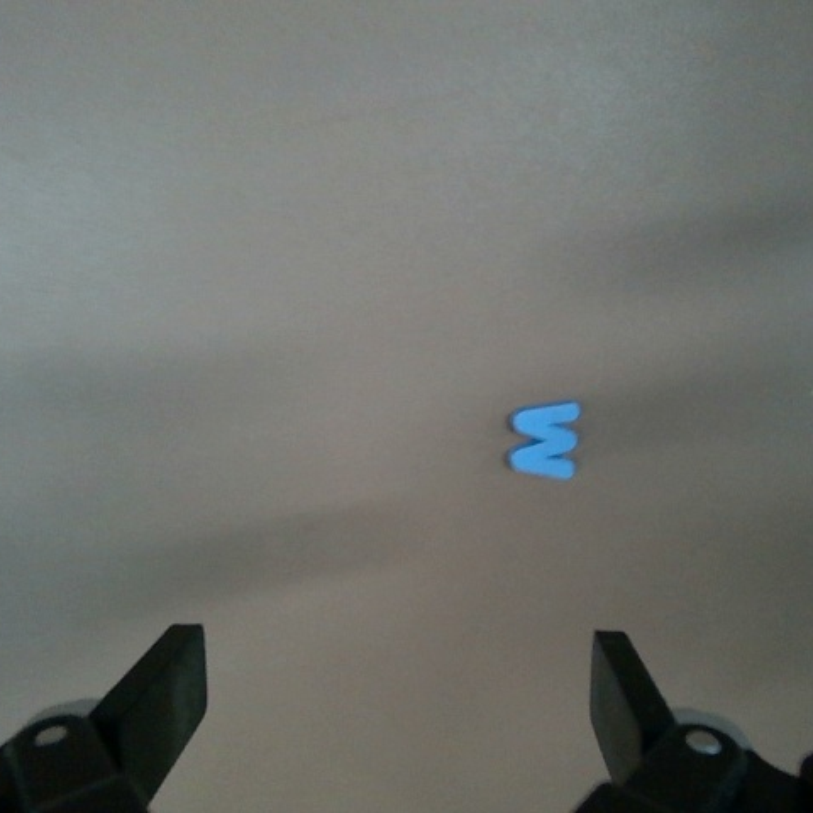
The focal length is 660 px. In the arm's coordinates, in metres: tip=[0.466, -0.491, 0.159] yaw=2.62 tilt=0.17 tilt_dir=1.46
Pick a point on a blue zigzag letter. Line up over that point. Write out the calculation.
Blue zigzag letter: pixel (539, 422)
Going straight down, the gripper lands at: (396, 459)
Gap right in the image ~ 0.070 m
Gap up in the image ~ 0.018 m
Image right, in the arm's axes = (cos(yaw), sin(yaw)) = (cos(2.62), sin(2.62)) = (-0.867, 0.498)
Image up, in the arm's axes = (-sin(yaw), cos(yaw)) = (-0.498, -0.867)
Move = gap right * image right + gap up * image up = 0.070 * (-0.867, 0.498) + 0.018 * (-0.498, -0.867) = (-0.070, 0.019) m
New position = tip + move = (0.466, -0.491) + (-0.070, 0.019) = (0.396, -0.472) m
Distance to move = sqrt((-0.070)**2 + 0.019**2) = 0.073 m
Lined up before moving (within 0.02 m)? 0.073 >= 0.02, so no
